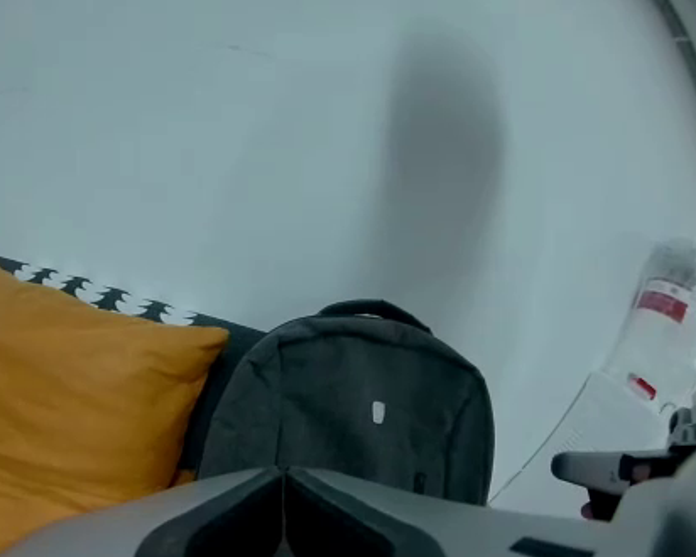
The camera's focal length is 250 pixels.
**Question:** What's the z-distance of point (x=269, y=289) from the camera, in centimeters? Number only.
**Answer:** 34.7

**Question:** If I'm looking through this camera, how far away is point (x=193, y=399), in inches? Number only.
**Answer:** 8.1

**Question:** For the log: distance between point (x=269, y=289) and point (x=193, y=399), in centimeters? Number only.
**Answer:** 18.2

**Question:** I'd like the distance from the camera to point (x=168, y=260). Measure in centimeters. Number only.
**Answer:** 29.6

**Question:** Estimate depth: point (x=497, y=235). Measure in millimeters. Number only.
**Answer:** 437

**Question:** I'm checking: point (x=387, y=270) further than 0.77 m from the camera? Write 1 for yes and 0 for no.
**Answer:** 0

